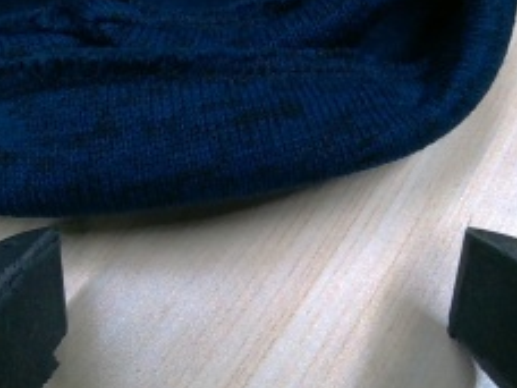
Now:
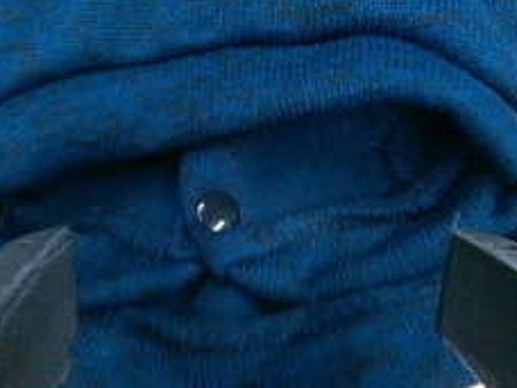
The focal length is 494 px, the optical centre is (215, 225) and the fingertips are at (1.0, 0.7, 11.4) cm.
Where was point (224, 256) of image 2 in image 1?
[97, 13]
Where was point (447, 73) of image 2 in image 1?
out of view
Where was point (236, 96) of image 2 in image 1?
out of view
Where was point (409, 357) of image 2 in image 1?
[314, 112]
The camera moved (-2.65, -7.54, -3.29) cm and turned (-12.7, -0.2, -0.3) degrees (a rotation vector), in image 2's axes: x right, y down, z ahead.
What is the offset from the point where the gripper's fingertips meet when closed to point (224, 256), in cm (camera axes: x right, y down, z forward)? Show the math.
In image 1: (97, 13)
Lens distortion: small
Corrected for the turn = (97, 13) rotated by (12.7, 0.2, 0.3) degrees = (85, -133)
Shift in y = -133 − 256 = -389 px
Pixels from centre = -133 − 225 = -358 px
Depth = (focal length × move down − pixels from centre × move ahead) ÷ shift = (494 × (-7.54) − (-358) × (-3.29)) ÷ (-389) = (-3724.76 − 1177.82) ÷ (-389) = -4902.58 ÷ (-389) = 12.6 cm
Right of the camera = (x − centre x) × depth ÷ focal length = (224 − 215) × 12.6 ÷ 494 = 0.2 cm
Down from the camera = (y − centre y) × depth ÷ focal length = (256 − 225) × 12.6 ÷ 494 = 0.8 cm
Offset = (right, down, depth) − fingertips = (0.2, 0.8, 12.6) − (1.0, 0.7, 11.4) = (-0.8, 0.1, 1.2) cm
Between the fingers? maybe
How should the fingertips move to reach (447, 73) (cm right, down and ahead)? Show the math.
In image 1: out of view, so can't triangulate
Estimated depth ≈ 11.1 cm
Right of the camera = (x − centre x) × depth ÷ focal length = (447 − 215) × 11.1 ÷ 494 = 5.2 cm
Down from the camera = (y − centre y) × depth ÷ focal length = (73 − 225) × 11.1 ÷ 494 = -3.4 cm
Offset = (right, down, depth) − fingertips = (5.2, -3.4, 11.1) − (1.0, 0.7, 11.4) = (4.2, -4.1, -0.3) cm
Between the fingers? no
